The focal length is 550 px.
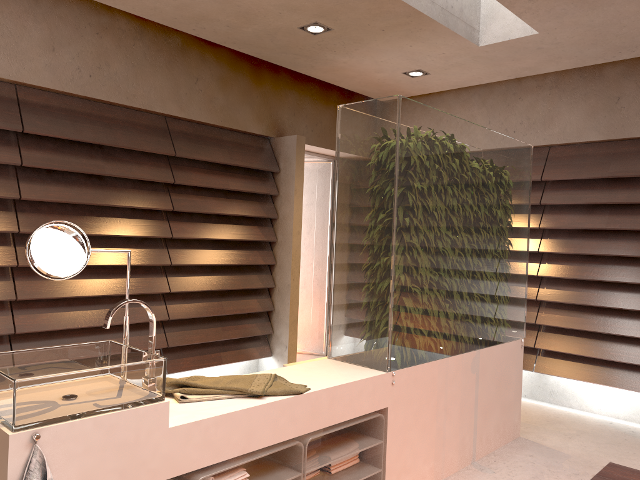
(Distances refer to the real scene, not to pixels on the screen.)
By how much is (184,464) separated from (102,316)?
2103 mm

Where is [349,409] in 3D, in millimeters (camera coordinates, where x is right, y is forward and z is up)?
(116, 2207, -676)

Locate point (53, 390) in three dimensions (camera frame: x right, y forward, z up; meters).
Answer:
(-0.66, 1.37, -0.37)

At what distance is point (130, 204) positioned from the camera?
142 inches

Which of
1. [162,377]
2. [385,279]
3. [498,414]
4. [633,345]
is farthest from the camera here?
[633,345]

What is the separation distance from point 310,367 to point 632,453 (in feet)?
6.99

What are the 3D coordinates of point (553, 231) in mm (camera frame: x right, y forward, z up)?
(1847, 4385, 67)

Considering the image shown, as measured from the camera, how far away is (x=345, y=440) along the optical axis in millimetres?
2368

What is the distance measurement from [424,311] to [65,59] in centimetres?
258

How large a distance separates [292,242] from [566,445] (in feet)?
7.75

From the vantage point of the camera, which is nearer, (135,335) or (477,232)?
(477,232)

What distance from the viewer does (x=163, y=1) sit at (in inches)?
125

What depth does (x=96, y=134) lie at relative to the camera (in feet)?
11.3

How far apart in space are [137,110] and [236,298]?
61.5 inches

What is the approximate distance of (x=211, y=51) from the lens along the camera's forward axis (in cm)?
411

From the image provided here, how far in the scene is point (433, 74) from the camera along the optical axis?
4.35m

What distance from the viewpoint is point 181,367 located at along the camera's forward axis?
3.93m

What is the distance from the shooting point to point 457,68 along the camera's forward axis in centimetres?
417

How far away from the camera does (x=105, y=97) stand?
353cm

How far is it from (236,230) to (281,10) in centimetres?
169

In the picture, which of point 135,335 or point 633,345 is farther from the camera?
point 633,345

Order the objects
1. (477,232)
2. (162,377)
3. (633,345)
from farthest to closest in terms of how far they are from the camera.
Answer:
(633,345) → (477,232) → (162,377)

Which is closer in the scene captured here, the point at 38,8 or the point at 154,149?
the point at 38,8
